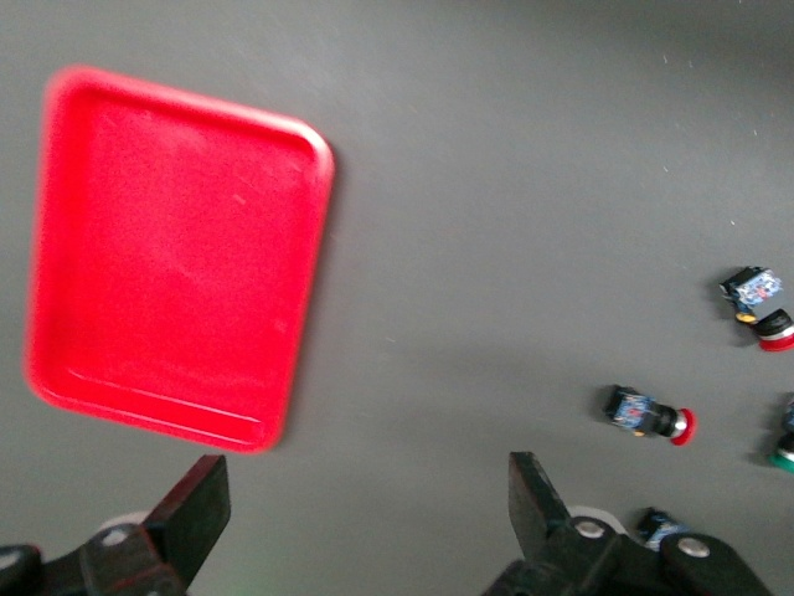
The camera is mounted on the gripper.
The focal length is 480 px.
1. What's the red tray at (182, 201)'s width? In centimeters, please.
about 26.5 centimeters
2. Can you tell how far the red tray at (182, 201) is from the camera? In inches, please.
about 18.5 inches
